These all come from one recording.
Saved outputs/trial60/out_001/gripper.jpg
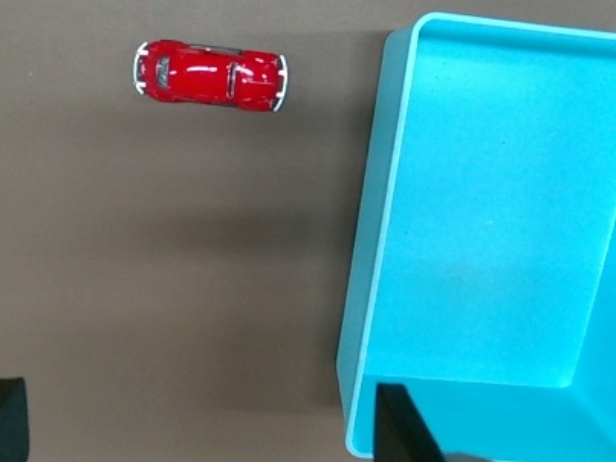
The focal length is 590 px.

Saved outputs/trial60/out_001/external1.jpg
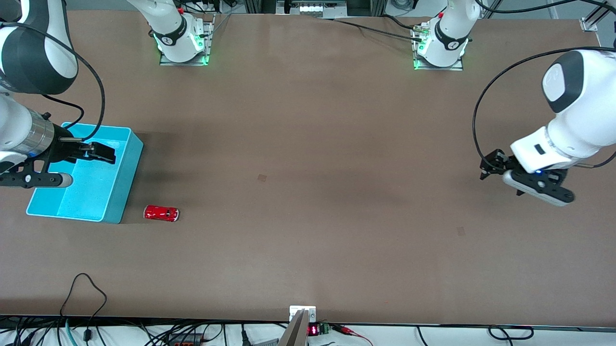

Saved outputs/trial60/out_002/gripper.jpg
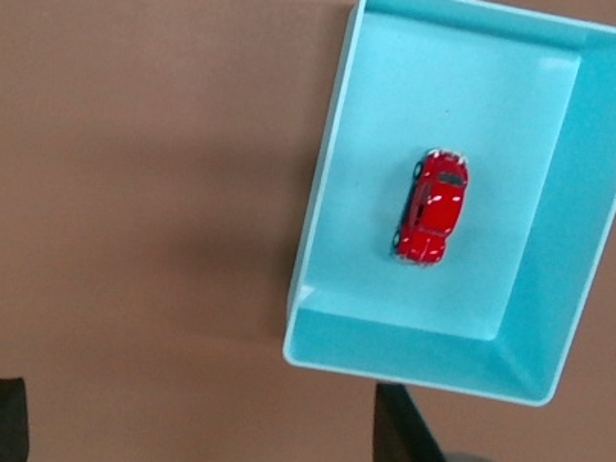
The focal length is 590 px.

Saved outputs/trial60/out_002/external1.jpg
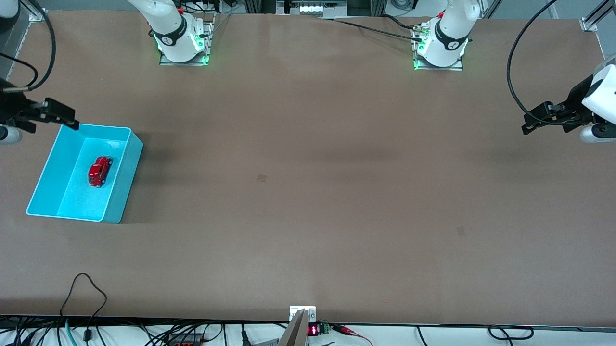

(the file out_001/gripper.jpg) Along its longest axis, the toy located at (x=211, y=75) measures 118 mm.
